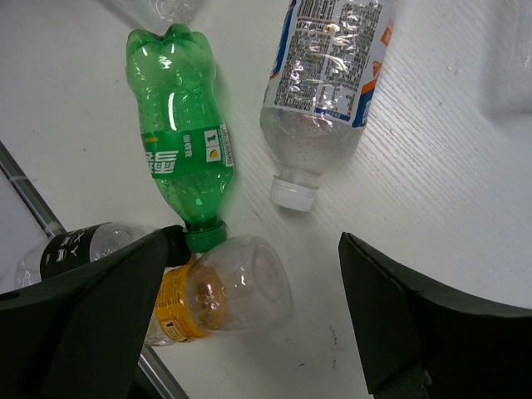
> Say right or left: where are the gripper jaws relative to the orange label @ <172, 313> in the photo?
right
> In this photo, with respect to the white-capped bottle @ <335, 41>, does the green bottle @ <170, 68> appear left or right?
left
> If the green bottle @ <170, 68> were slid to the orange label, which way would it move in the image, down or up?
down
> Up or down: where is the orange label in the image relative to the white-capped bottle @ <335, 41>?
down
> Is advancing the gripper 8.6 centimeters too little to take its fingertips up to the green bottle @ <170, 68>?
yes
